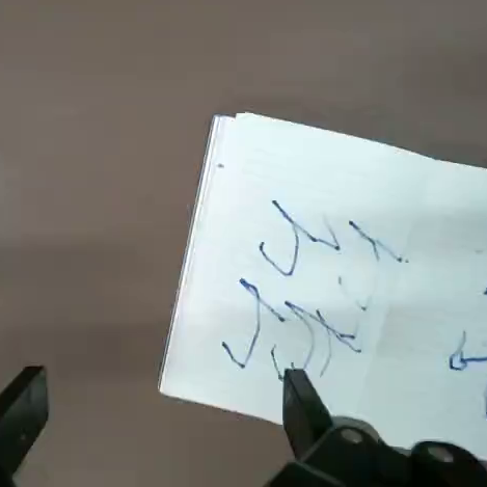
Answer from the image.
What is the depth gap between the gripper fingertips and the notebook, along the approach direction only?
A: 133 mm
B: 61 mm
A
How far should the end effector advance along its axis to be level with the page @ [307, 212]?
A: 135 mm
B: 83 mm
A
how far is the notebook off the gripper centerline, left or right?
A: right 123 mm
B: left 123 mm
A
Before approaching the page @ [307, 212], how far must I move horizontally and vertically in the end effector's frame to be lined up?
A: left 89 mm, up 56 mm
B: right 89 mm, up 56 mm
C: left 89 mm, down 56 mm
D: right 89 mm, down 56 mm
B
